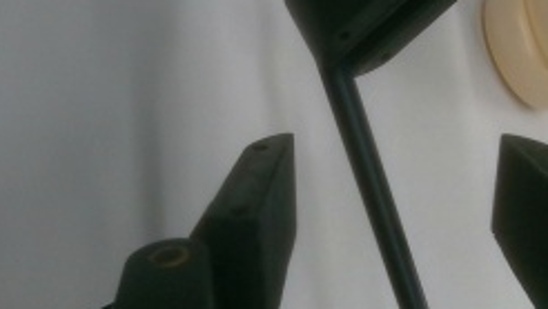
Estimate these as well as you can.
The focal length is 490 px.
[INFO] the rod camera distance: 4.5 in
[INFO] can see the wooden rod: N
